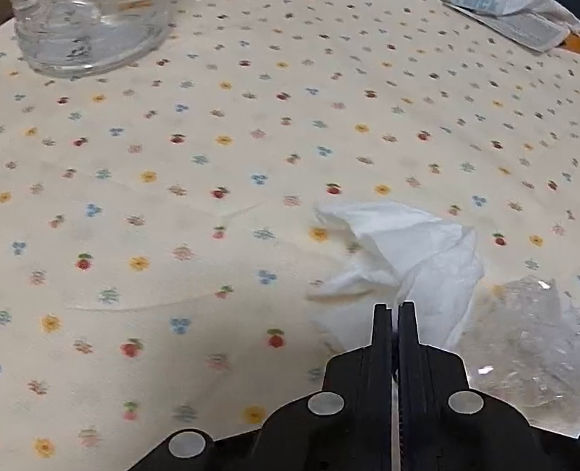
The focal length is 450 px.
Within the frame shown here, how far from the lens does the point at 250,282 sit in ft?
0.61

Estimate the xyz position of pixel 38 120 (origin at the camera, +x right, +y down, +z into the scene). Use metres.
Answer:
(-0.158, -0.065, 0.234)

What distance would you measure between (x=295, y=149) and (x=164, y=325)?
12.0cm

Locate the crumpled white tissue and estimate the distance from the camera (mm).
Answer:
(402, 254), 172 mm

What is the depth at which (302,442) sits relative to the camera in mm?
71

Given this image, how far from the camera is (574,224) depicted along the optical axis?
0.23m

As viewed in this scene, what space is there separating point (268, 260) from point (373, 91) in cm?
14.9

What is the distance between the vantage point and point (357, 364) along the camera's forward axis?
9.8 cm

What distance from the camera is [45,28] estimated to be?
24.2 centimetres

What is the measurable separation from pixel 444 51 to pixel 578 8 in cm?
29.7

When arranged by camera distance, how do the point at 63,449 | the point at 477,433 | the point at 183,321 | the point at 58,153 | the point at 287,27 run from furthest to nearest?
the point at 287,27
the point at 58,153
the point at 183,321
the point at 63,449
the point at 477,433

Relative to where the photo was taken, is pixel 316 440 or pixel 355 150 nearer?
pixel 316 440

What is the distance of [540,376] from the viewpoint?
14.6cm

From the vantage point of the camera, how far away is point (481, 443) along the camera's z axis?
0.07 metres

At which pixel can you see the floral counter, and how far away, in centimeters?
[100, 190], 20.7 centimeters

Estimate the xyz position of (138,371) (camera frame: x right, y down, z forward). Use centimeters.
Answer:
(-5.9, 5.1, 15.6)

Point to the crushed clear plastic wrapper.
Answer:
[555,356]

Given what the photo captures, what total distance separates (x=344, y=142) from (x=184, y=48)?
0.471 ft

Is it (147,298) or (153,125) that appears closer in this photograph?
(147,298)

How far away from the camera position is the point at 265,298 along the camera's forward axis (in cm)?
18.1
